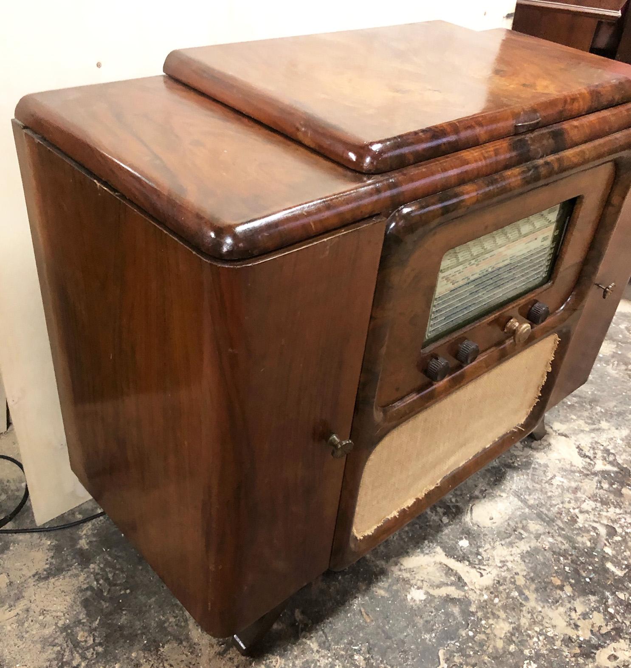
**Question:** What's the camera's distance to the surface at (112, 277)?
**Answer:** Roughly 1.26 m

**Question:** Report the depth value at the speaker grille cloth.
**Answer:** Roughly 1.63 m

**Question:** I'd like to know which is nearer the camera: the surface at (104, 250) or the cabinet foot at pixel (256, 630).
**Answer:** The surface at (104, 250)

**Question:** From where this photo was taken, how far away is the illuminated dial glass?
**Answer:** Roughly 1.47 m

